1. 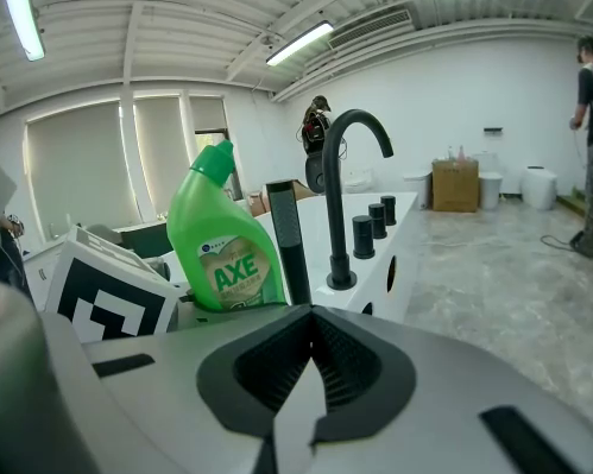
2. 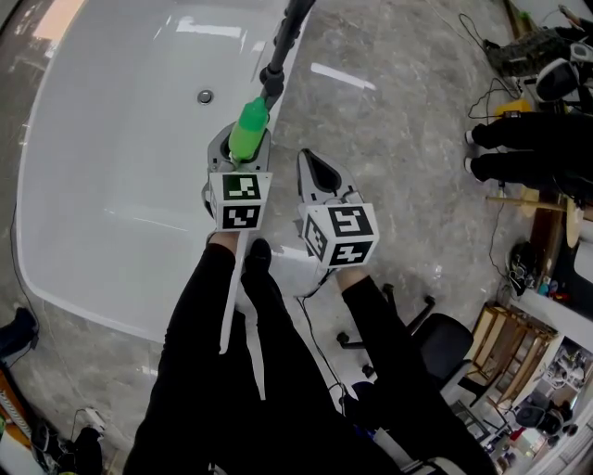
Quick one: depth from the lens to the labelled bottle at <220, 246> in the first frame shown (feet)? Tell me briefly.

I'd estimate 0.4 feet.

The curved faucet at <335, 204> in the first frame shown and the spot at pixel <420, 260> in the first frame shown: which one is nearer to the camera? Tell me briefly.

the curved faucet at <335, 204> in the first frame shown

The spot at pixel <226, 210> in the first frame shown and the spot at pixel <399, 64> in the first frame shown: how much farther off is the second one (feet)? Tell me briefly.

Around 5.5 feet, I think.

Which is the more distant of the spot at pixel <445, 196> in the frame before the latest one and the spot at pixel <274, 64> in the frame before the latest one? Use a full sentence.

That's the spot at pixel <274, 64> in the frame before the latest one.

